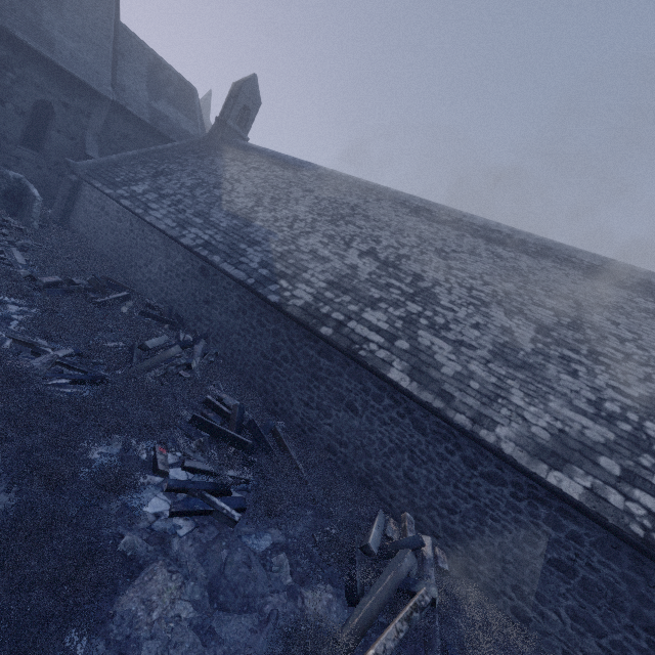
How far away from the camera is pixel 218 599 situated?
163 inches

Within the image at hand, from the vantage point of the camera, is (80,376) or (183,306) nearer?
(80,376)

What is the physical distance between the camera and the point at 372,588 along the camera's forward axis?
5.05m

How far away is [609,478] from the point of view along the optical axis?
5.82 meters

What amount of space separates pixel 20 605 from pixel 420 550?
6106mm

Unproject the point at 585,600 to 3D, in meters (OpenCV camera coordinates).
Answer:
(4.34, 4.58, 5.50)

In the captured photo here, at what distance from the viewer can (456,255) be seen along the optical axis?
11.4 metres

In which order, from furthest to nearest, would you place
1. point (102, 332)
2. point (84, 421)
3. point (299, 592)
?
point (102, 332) > point (84, 421) > point (299, 592)

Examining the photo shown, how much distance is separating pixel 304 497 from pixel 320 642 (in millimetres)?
2465

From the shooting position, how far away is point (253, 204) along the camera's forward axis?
46.0 feet

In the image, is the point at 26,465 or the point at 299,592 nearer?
the point at 26,465

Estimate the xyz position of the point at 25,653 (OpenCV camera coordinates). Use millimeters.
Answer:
(-2604, 2807, 2820)

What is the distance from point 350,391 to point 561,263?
8984mm

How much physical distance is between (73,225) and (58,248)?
4.95m

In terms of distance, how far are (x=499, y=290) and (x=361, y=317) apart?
15.0ft

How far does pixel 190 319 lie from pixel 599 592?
39.1ft

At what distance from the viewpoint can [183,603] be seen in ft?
12.9

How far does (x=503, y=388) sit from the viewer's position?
725cm

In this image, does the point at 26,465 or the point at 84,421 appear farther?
the point at 84,421

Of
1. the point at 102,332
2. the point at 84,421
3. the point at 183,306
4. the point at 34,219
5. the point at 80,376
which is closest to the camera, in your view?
the point at 84,421

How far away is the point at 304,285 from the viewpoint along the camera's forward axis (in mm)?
9938

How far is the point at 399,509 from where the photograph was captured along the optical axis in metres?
7.16

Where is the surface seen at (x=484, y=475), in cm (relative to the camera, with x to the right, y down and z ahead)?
(309, 291, 644)
